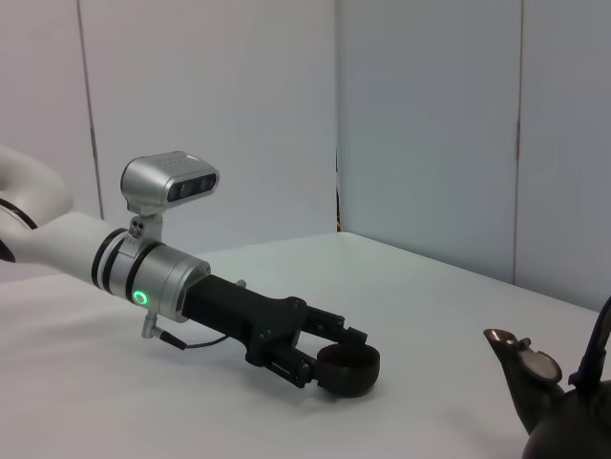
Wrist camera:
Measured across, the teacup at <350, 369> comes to 5 centimeters.
